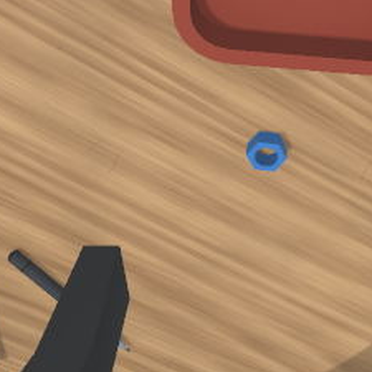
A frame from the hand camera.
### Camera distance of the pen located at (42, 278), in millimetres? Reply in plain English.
The pen located at (42, 278) lies at roughly 436 millimetres from the camera.

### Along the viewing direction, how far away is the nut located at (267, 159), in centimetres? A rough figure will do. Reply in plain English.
Relative to the camera, the nut located at (267, 159) sits at a depth of 37 centimetres.

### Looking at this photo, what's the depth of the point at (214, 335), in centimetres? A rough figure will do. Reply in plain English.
The point at (214, 335) has a depth from the camera of 46 centimetres.

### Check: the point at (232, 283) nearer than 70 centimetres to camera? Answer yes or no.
yes

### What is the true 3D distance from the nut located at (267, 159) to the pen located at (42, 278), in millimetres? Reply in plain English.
Going straight from the nut located at (267, 159) to the pen located at (42, 278) covers 143 millimetres.

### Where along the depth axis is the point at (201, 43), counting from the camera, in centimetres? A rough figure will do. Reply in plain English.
Looking through the camera, the point at (201, 43) is about 31 centimetres away.

